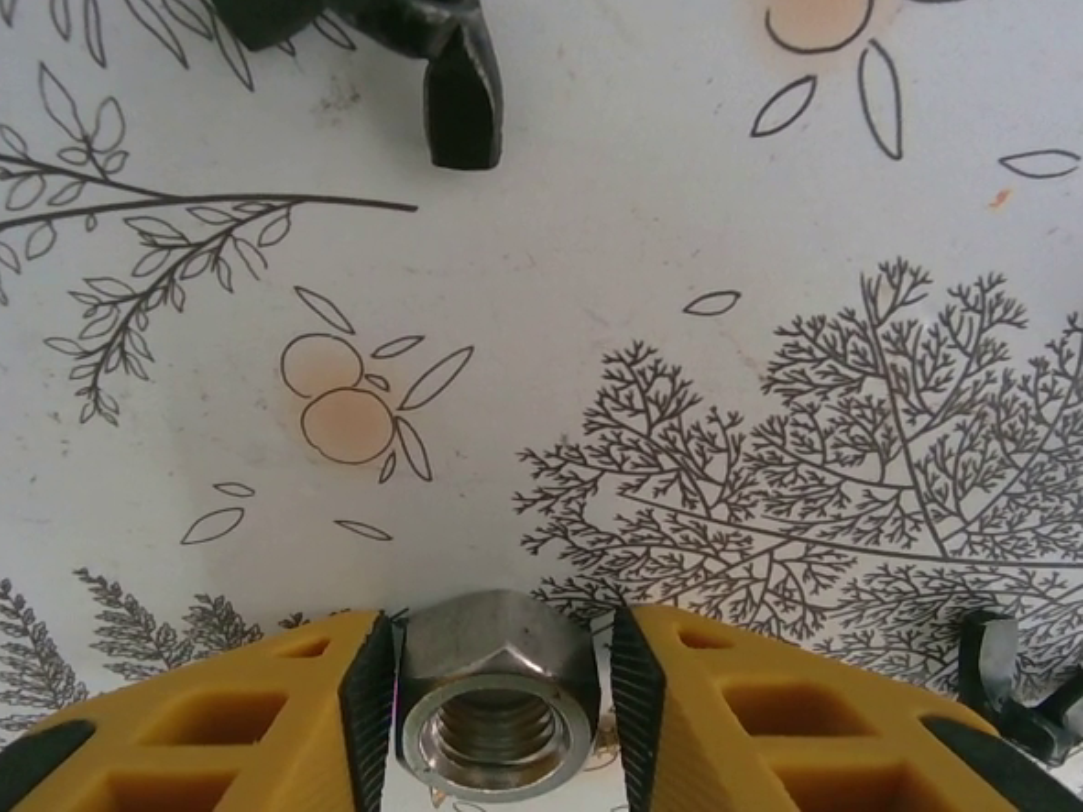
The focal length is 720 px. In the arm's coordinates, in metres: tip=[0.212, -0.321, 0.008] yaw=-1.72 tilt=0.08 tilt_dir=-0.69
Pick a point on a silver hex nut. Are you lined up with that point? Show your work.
Silver hex nut: pixel (497, 712)
Going straight down, the gripper lands at: (503, 641)
Offset right in the picture ≈ -0.002 m
Offset up in the picture ≈ -0.008 m
Picture right, in the arm's axes = (cos(yaw), sin(yaw)) = (cos(-1.72), sin(-1.72)) = (-0.149, -0.989)
Picture up, in the arm's axes = (-sin(yaw), cos(yaw)) = (0.989, -0.149)
Move = offset right · picture right + offset up · picture up = -0.002 · (-0.149, -0.989) + (-0.008) · (0.989, -0.149) = (-0.008, 0.003) m
Goal = tip + move = (0.212, -0.321) + (-0.008, 0.003) = (0.204, -0.318) m
Length of the move = √((-0.008)² + 0.003²) = 0.009 m
Lined up (within 0.02 m)? 0.009 < 0.02, so yes
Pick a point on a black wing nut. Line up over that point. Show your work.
Black wing nut: pixel (391, 15)
Going straight down, the gripper lands at: (503, 641)
Offset right in the picture ≈ -0.009 m
Offset up in the picture ≈ 0.071 m
Picture right, in the arm's axes = (cos(yaw), sin(yaw)) = (cos(-1.72), sin(-1.72)) = (-0.149, -0.989)
Picture up, in the arm's axes = (-sin(yaw), cos(yaw)) = (0.989, -0.149)
Move = offset right · picture right + offset up · picture up = -0.009 · (-0.149, -0.989) + 0.071 · (0.989, -0.149) = (0.072, -0.002) m
Goal = tip + move = (0.212, -0.321) + (0.072, -0.002) = (0.284, -0.323) m
Length of the move = √(0.072² + (-0.002)²) = 0.072 m
Lined up before the move (within 0.02 m)? 0.072 ≥ 0.02, so no
